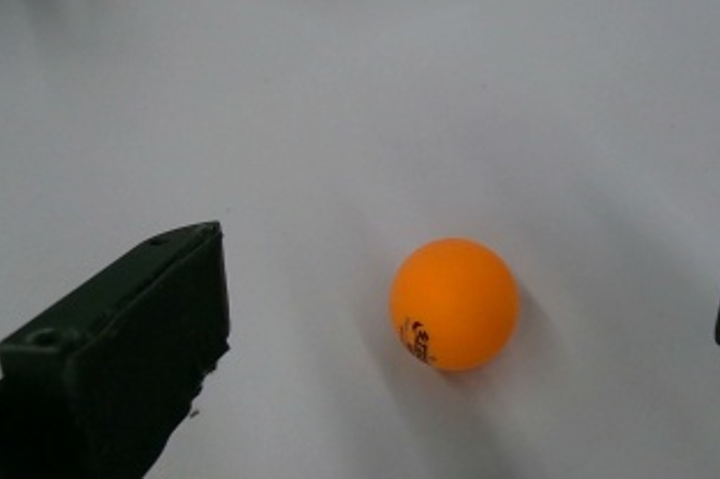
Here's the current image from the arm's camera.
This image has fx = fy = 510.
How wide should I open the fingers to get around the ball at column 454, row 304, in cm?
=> 4 centimeters
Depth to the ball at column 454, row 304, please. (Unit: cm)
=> 14 centimeters
